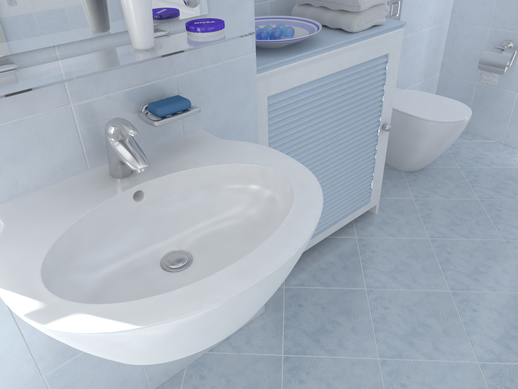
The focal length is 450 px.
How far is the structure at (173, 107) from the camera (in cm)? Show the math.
Edge pixels: (139, 117), (190, 101)
True span ~ 12.2 cm
Span in the image = sqrt((190 - 139)**2 + (117 - 101)**2) = 53 px
Depth = focal length * true span / span in the image = 450 * 12.2 / 53 = 103.6 cm
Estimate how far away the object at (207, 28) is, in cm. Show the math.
Edge pixels: (185, 28), (224, 26)
True span ~ 8.3 cm
Span in the image = sqrt((224 - 185)**2 + (28 - 26)**2) = 39 px
Depth = focal length * true span / span in the image = 450 * 8.3 / 39 = 95.8 cm
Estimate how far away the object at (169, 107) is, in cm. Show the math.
Edge pixels: (149, 112), (189, 100)
True span ~ 9.6 cm
Span in the image = sqrt((189 - 149)**2 + (112 - 100)**2) = 42 px
Depth = focal length * true span / span in the image = 450 * 9.6 / 42 = 102.9 cm
